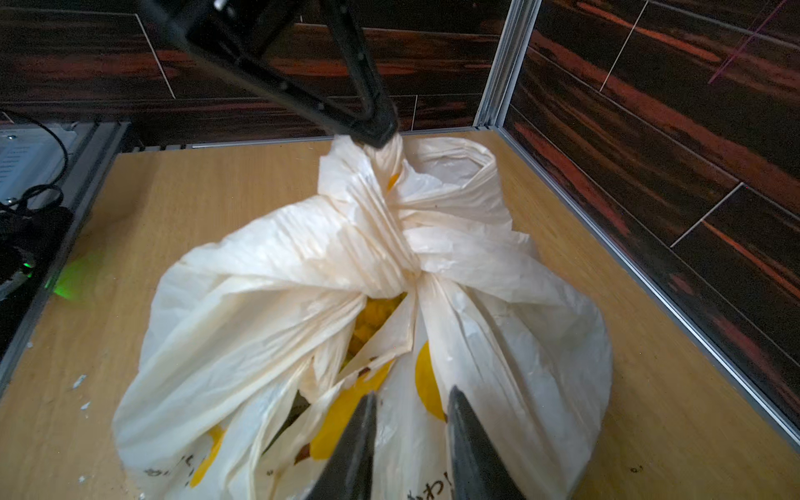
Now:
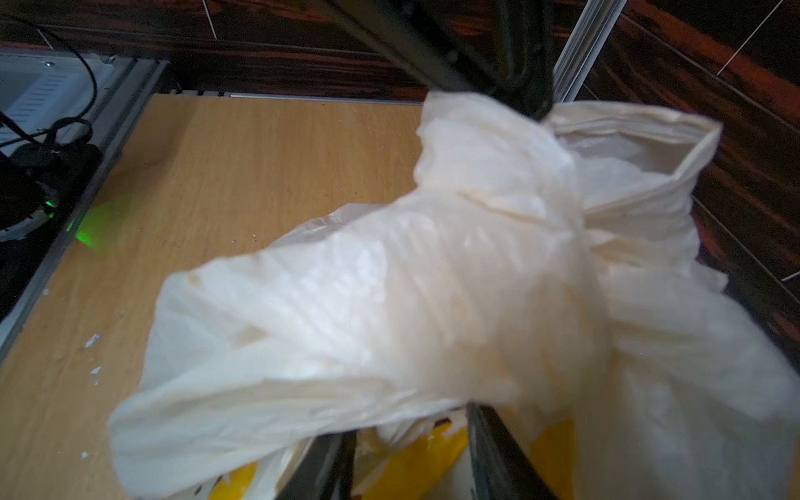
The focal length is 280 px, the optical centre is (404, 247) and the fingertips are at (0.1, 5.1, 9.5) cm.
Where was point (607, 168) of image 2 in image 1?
[422, 180]
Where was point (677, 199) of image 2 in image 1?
[478, 199]
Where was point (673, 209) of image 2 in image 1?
[475, 205]
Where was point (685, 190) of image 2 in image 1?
[490, 193]
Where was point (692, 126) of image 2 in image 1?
[488, 156]
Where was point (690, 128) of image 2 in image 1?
[487, 157]
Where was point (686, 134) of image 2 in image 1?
[486, 160]
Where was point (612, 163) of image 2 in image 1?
[425, 177]
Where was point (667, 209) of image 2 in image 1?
[469, 204]
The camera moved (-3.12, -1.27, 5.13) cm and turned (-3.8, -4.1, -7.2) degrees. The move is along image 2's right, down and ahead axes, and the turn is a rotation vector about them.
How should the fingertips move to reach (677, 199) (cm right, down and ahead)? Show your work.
In image 1: (478, 199)
Lens distortion: small
Without the rotation = (478, 199) rotated by (3.8, 4.1, 7.2) degrees = (508, 190)
Disparity in x = 508 - 677 = -169 px
Pixels from centre = 508 - 404 = 104 px
Depth = (focal length · move right - pixels from centre · move ahead) / disparity = (280 · (-3.12) - 104 · 5.13) / (-169) = (-873.6 - 533.52) / (-169) = -1407.12 / (-169) = 8.3 cm
Right of the camera = (x - centre x) · depth / focal length = (677 - 404) · 8.3 / 280 = 8.1 cm
Down from the camera = (y - centre y) · depth / focal length = (199 - 247) · 8.3 / 280 = -1.4 cm
Offset = (right, down, depth) - fingertips = (8.1, -1.4, 8.3) - (0.1, 5.1, 9.5) = (8.0, -6.5, -1.2) cm
If I closed now, would that point be between the fingertips? no
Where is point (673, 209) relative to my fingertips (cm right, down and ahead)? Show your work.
In image 1: (475, 205)
Lens distortion: small
Without the rotation = (475, 205) rotated by (3.8, 4.1, 7.2) degrees = (504, 196)
Disparity in x = 504 - 673 = -169 px
Pixels from centre = 504 - 404 = 100 px
Depth = (focal length · move right - pixels from centre · move ahead) / disparity = (280 · (-3.12) - 100 · 5.13) / (-169) = (-873.6 - 513) / (-169) = -1386.6 / (-169) = 8.2 cm
Right of the camera = (x - centre x) · depth / focal length = (673 - 404) · 8.2 / 280 = 7.9 cm
Down from the camera = (y - centre y) · depth / focal length = (209 - 247) · 8.2 / 280 = -1.1 cm
Offset = (right, down, depth) - fingertips = (7.9, -1.1, 8.2) - (0.1, 5.1, 9.5) = (7.8, -6.2, -1.3) cm
If I closed now, would that point be between the fingertips? no
